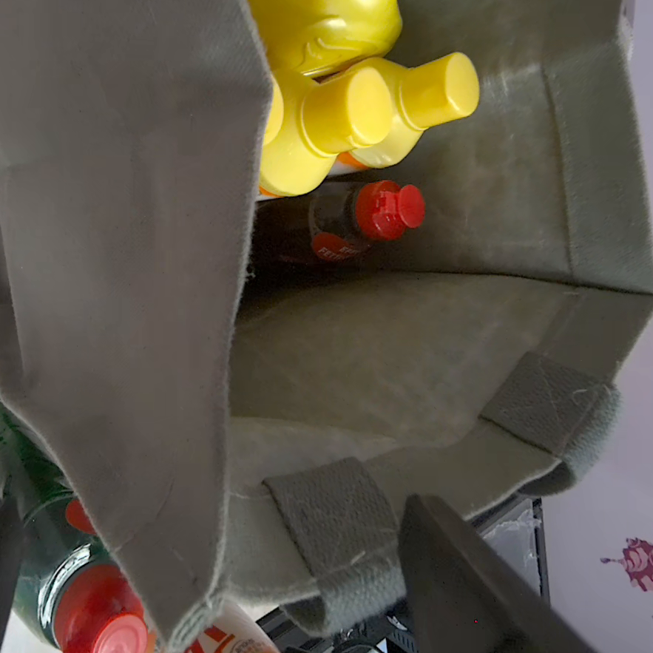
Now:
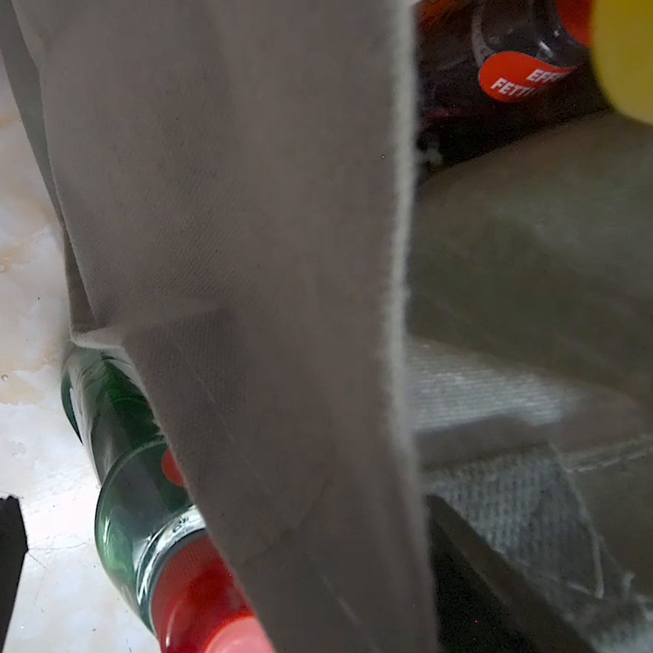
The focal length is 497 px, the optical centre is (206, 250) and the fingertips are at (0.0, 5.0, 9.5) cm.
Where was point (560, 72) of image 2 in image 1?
[358, 249]
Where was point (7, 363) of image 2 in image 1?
out of view
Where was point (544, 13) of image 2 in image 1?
[349, 214]
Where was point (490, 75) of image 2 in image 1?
[318, 244]
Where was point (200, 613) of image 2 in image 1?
[92, 617]
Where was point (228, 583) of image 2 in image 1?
[113, 596]
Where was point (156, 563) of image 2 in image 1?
[59, 588]
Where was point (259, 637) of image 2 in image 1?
[131, 630]
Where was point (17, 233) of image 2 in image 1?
out of view
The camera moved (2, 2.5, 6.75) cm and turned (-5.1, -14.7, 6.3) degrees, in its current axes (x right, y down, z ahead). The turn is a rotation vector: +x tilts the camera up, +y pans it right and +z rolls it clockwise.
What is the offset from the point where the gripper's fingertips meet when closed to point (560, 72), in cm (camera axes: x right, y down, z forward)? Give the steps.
In image 1: (358, 249)
Lens distortion: small, but non-square pixels can throw off triangulation
Depth by eye ≈ 18.8 cm
Right of the camera ≈ 13.4 cm
Down from the camera ≈ -6.3 cm
Offset = (right, down, depth) - fingertips = (13.4, -6.3, 18.8) - (0.0, 5.0, 9.5) = (13.4, -11.3, 9.3) cm
Is that point where the fingertips would close? no
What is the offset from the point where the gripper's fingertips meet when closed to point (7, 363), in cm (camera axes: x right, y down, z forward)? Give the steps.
In image 1: out of view, so can't triangulate
Depth by eye ≈ 28.2 cm
Right of the camera ≈ -11.4 cm
Down from the camera ≈ 6.0 cm
Offset = (right, down, depth) - fingertips = (-11.4, 6.0, 28.2) - (0.0, 5.0, 9.5) = (-11.4, 1.0, 18.7) cm
Is that point where the fingertips would close? no
